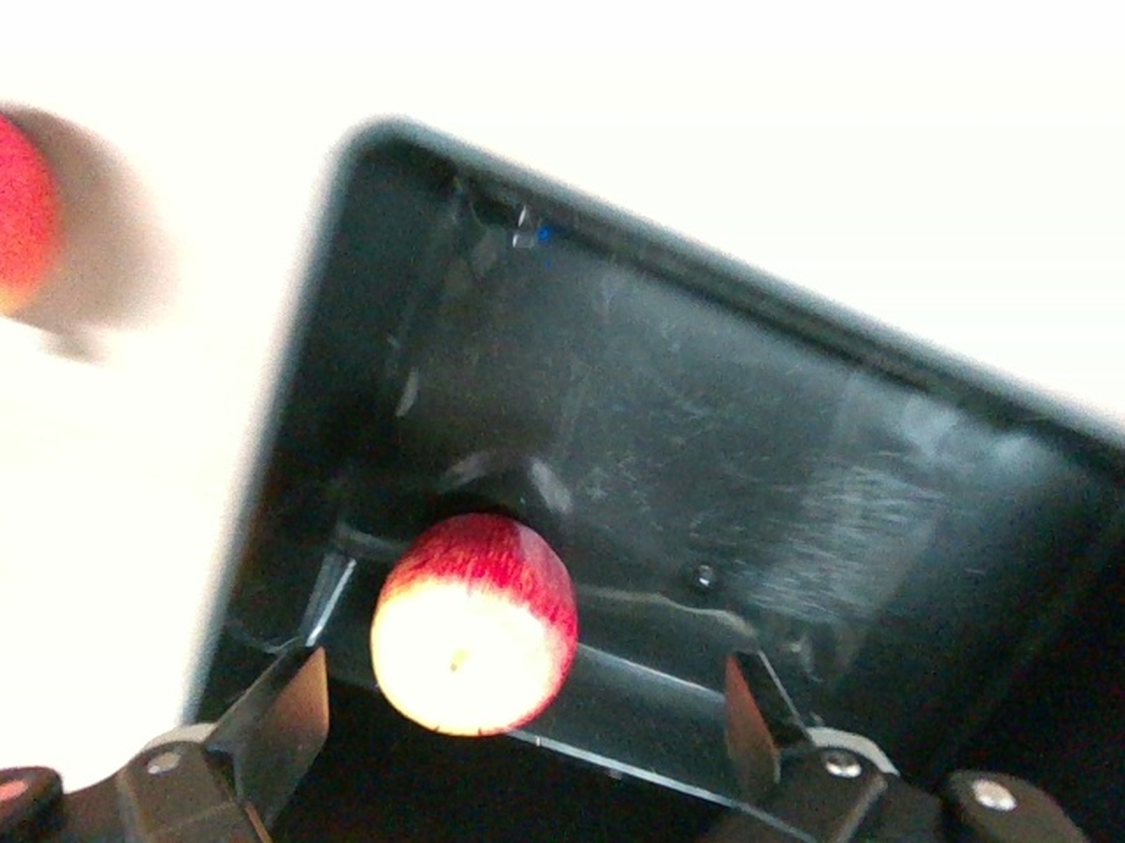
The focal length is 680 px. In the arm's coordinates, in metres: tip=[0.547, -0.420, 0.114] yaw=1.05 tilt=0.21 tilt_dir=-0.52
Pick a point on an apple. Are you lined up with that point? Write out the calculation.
Apple: at (477, 620)
Spot straight below the gripper: (541, 495)
Offset right in the picture ≈ -0.020 m
Offset up in the picture ≈ -0.017 m
Picture right, in the arm's axes = (cos(yaw), sin(yaw)) = (cos(1.05), sin(1.05)) = (0.498, 0.867)
Picture up, in the arm's axes = (-sin(yaw), cos(yaw)) = (-0.867, 0.498)
Move = offset right × picture right + offset up × picture up = -0.020 × (0.498, 0.867) + (-0.017) × (-0.867, 0.498) = (0.005, -0.026) m
Goal = tip + move = (0.547, -0.420) + (0.005, -0.026) = (0.552, -0.446) m
Length of the move = √(0.005² + (-0.026)²) = 0.026 m
Lined up (within 0.02 m)? 0.026 ≥ 0.02, so no
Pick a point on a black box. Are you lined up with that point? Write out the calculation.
Black box: at (704, 439)
Spot straight below the gripper: (541, 495)
Offset right in the picture ≈ 0.065 m
Offset up in the picture ≈ 0.023 m
Picture right, in the arm's axes = (cos(yaw), sin(yaw)) = (cos(1.05), sin(1.05)) = (0.498, 0.867)
Picture up, in the arm's axes = (-sin(yaw), cos(yaw)) = (-0.867, 0.498)
Move = offset right × picture right + offset up × picture up = 0.065 × (0.498, 0.867) + 0.023 × (-0.867, 0.498) = (0.012, 0.068) m
Goal = tip + move = (0.547, -0.420) + (0.012, 0.068) = (0.559, -0.352) m
Length of the move = √(0.012² + 0.068²) = 0.069 m
Lined up (within 0.02 m)? 0.069 ≥ 0.02, so no
